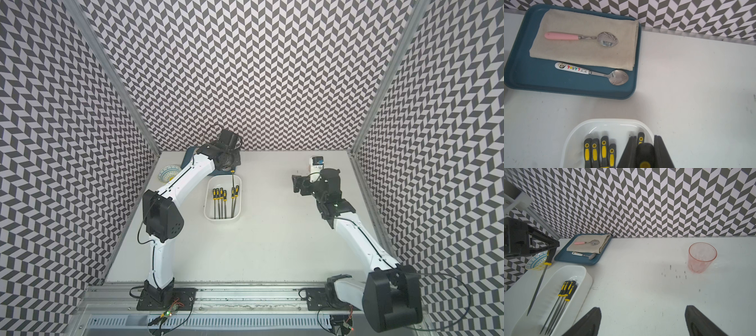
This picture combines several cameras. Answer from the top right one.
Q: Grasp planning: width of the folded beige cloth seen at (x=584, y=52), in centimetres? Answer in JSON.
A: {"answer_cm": 14.1}
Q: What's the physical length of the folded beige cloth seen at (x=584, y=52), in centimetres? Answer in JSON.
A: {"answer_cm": 26.7}
